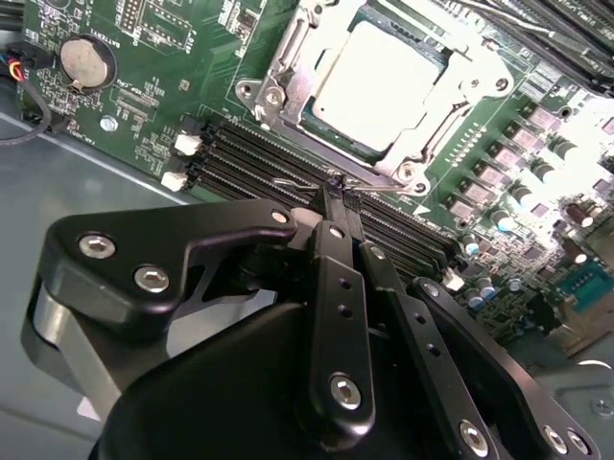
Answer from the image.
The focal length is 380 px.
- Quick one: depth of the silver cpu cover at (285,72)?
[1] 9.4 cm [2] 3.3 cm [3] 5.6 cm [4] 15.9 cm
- [4] 15.9 cm
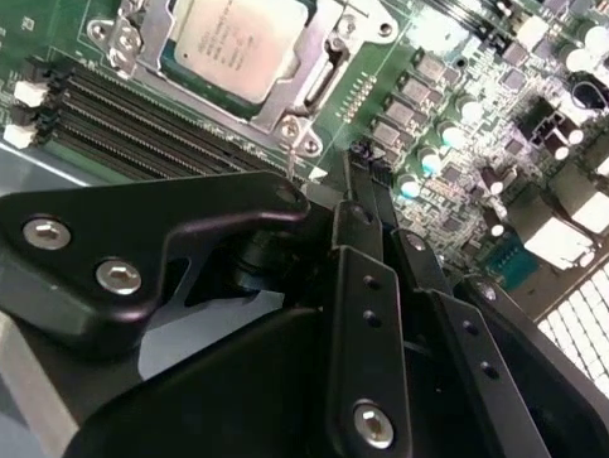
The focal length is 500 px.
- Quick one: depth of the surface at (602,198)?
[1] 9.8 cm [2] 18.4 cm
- [2] 18.4 cm
